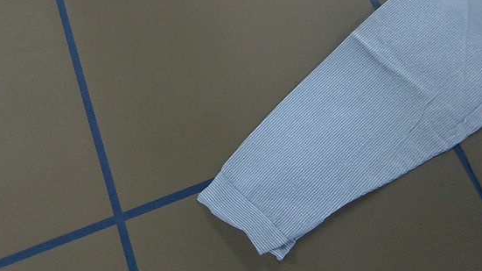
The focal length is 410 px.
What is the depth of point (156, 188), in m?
0.486
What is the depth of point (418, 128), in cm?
48.9
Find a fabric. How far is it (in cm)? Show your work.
Position in the image: (405, 88)
Edges: (338, 47), (434, 155)
Apparent size = sqrt((434 - 338)**2 + (155 - 47)**2) = 144 px
Actual size ~ 17.1 cm
Depth = focal length * actual size / apparent size = 410 * 17.1 / 144 = 48.7 cm
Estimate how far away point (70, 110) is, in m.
0.522
